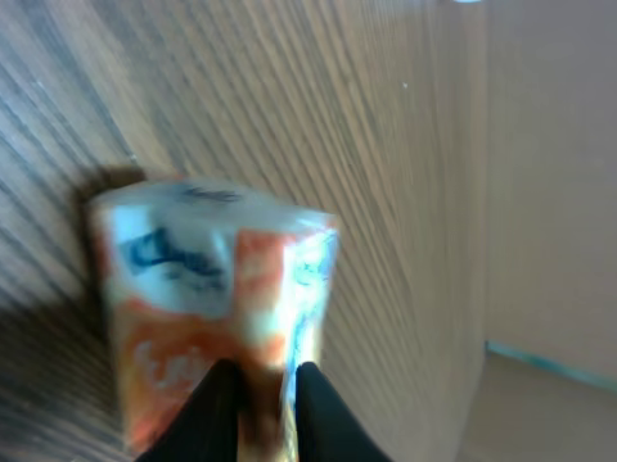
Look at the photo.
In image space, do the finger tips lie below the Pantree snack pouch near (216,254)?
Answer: Yes.
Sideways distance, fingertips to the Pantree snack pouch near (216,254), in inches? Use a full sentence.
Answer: The lateral offset of the Pantree snack pouch near (216,254) from the gripper fingertips is 0.4 inches to the left.
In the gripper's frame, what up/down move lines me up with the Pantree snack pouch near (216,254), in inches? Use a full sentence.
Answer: The TCP, moving up or down in the end effector's frame to center on the Pantree snack pouch near (216,254), needs to go 1.2 inches up.
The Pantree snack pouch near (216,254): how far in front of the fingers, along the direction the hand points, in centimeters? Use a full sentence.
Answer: The remaining forward travel before the fingers are even with the Pantree snack pouch near (216,254) is 0.6 centimeters.
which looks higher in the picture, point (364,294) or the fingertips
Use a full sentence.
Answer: In the picture, point (364,294) appears higher than the fingertips.
